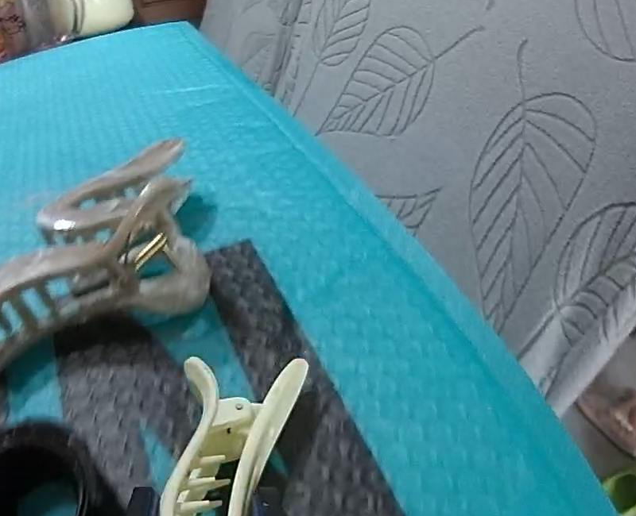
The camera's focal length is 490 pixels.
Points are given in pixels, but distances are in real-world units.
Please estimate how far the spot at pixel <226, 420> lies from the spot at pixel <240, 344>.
roughly 3.9 centimeters

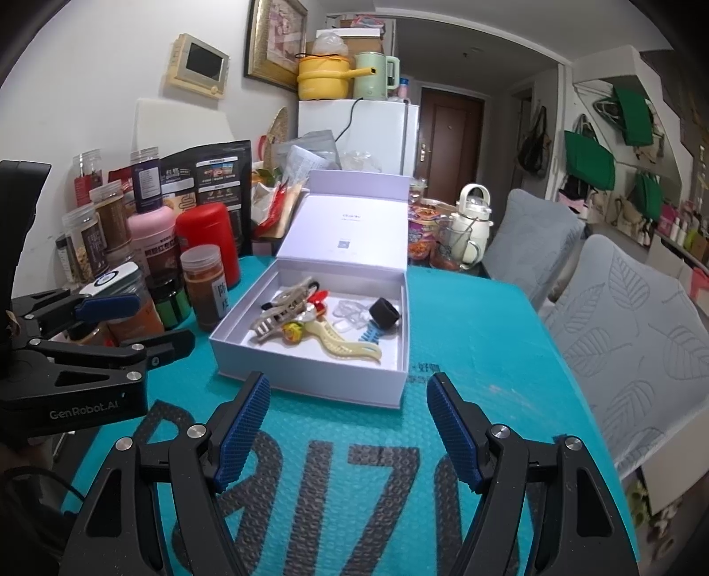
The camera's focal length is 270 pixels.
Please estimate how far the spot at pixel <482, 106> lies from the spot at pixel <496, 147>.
roughly 76.0 centimeters

